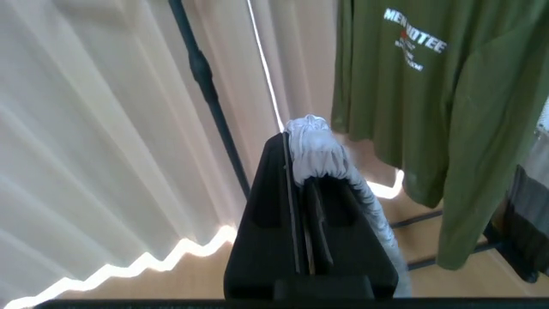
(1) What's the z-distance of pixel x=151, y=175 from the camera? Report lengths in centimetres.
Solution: 86.6 centimetres
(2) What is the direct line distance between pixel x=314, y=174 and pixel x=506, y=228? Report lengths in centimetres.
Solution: 104.9 centimetres
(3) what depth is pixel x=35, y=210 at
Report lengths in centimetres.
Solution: 86.8 centimetres
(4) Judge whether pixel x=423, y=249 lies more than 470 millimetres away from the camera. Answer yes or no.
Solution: Yes
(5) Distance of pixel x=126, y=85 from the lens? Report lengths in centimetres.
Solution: 68.1 centimetres
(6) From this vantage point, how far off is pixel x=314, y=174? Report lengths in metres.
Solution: 0.090 metres
